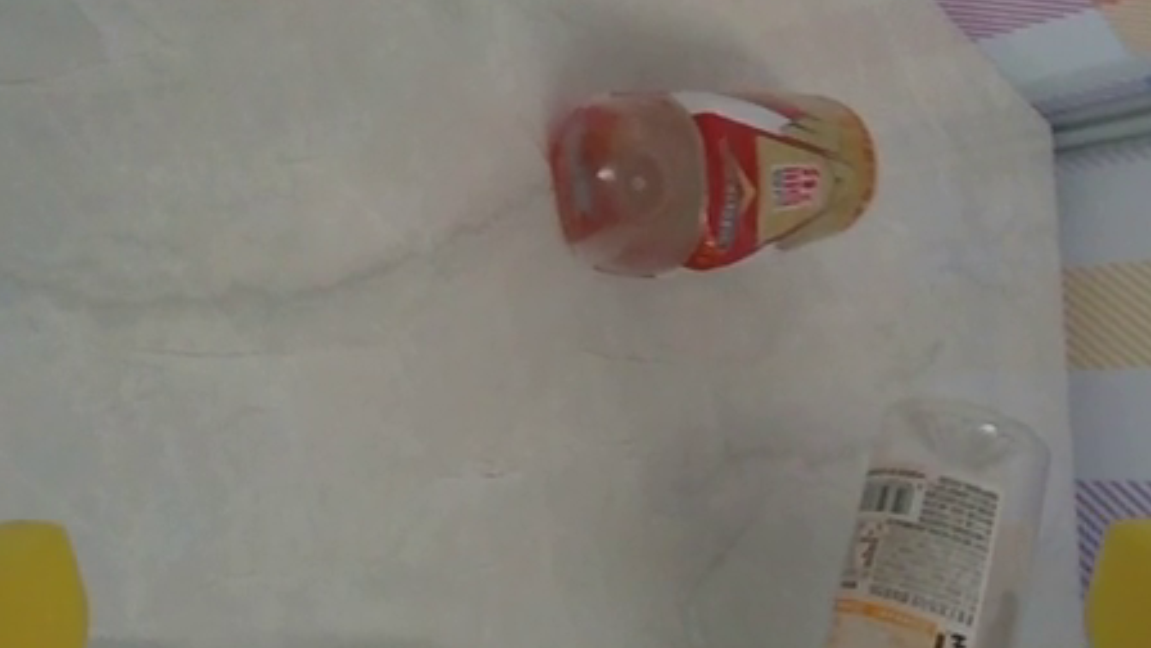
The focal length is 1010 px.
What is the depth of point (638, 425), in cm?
38.5
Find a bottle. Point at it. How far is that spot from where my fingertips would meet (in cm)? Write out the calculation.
Where the fingertips would meet: at (584, 575), depth ≈ 9.3 cm
Bottle: at (674, 178), depth ≈ 33.6 cm
Ahead = object depth - fingertip depth = 33.6 - 9.3 = 24.3 cm
Right of the fingertips ≈ 3.2 cm
Down from the fingertips ≈ -4.0 cm
Total distance = sqrt(ahead^2 + right^2 + down^2) = sqrt(24.3^2 + 3.2^2 + (-4.0)^2) = 24.8 cm
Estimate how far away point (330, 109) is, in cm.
30.2
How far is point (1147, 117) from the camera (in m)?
0.819
